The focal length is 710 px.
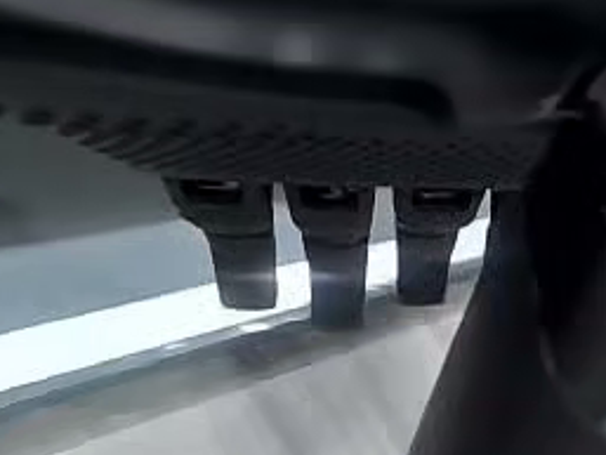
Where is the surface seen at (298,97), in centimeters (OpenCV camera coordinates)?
(0.0, -1.0, 6.0)

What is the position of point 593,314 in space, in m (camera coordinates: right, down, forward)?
(0.024, 0.007, 0.056)

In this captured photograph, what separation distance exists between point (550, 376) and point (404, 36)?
0.100 ft

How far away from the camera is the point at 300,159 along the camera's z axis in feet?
0.24

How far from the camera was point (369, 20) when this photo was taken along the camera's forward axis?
5.4 cm

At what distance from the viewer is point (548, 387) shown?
0.193 ft

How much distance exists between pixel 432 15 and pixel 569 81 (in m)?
0.01

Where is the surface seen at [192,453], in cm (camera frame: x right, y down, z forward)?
(-9.9, 20.5, 64.9)

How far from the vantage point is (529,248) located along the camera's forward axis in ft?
0.21

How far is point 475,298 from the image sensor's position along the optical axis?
0.07 metres

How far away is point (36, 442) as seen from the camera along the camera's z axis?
2.092 ft

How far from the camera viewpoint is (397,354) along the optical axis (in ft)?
2.49

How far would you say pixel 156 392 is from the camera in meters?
0.68

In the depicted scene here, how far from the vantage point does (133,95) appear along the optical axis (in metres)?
0.06

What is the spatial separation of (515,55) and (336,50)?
1.4cm
